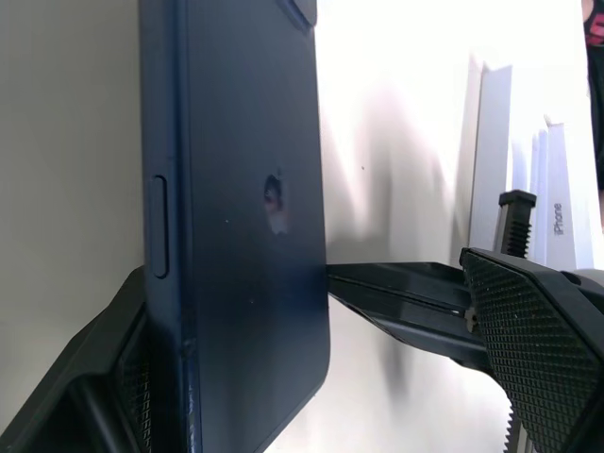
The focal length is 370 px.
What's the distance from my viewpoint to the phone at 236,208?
0.080 m
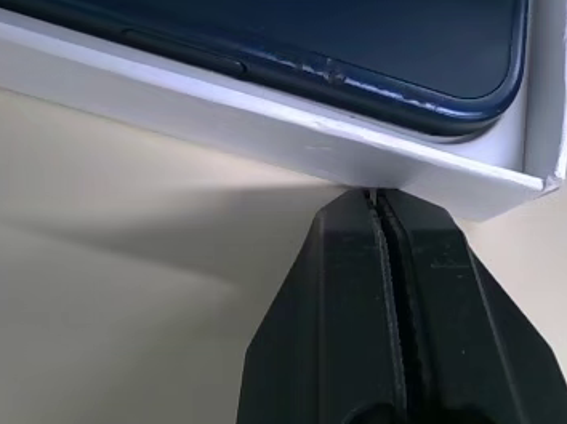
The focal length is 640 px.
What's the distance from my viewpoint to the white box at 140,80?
0.079 m
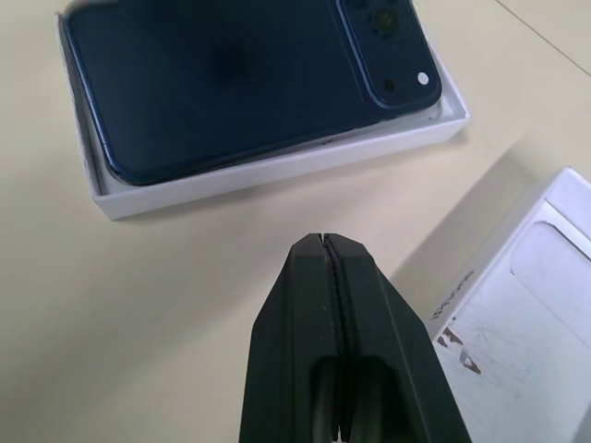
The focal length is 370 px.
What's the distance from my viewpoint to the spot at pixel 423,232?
0.173 m
